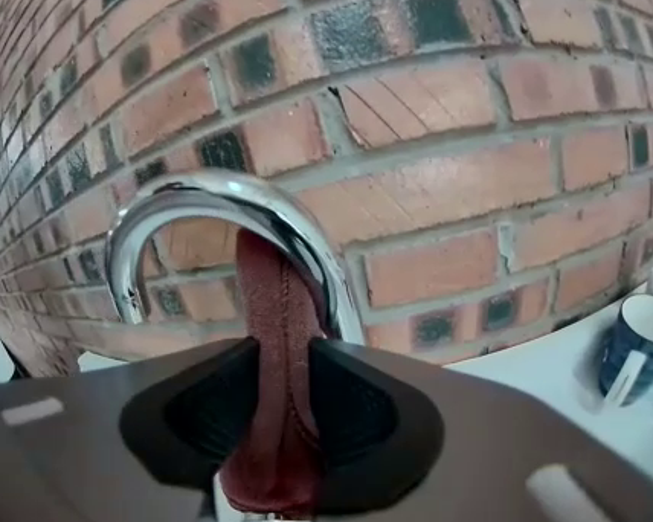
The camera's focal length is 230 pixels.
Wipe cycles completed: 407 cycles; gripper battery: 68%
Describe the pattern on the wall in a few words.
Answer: Reddish bricks with dark patches
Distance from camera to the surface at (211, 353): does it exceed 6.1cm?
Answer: Yes
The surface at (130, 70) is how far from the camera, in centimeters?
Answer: About 12.0cm from the camera.
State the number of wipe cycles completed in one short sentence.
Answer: 407 wipe cycles have been completed.
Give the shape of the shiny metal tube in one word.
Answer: Arch
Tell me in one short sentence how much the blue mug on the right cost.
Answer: I can't tell the mug's price from the photo.
